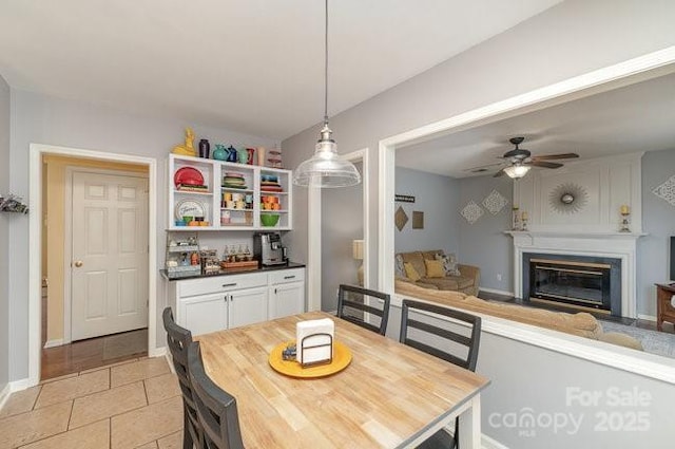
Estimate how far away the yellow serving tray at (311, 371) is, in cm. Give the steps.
Endpoints: (268, 362), (352, 358)
Real size ≈ 37.3 cm
Size in pixels = √((352 - 268)² + (362 - 358)²) = 84 px
Focal length ≈ 290 px
Depth = focal length × real size / size in pixels = 290 × 37.3 / 84 = 128.8 cm
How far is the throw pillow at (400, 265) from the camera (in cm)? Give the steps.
Endpoints: (398, 253), (401, 277)
Real size ≈ 40.8 cm
Size in pixels = √((401 - 398)² + (277 - 253)²) = 24 px
Depth = focal length × real size / size in pixels = 290 × 40.8 / 24 = 493.0 cm
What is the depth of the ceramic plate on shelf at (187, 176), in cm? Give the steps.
Endpoints: (173, 176), (203, 176)
Real size ≈ 32.5 cm
Size in pixels = 203 - 173 = 30 px
Depth = focal length × real size / size in pixels = 290 × 32.5 / 30 = 314.2 cm
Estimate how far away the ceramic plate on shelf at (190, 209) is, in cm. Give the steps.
Endpoints: (174, 208), (206, 208)
Real size ≈ 34.0 cm
Size in pixels = 206 - 174 = 32 px
Depth = focal length × real size / size in pixels = 290 × 34.0 / 32 = 308.1 cm
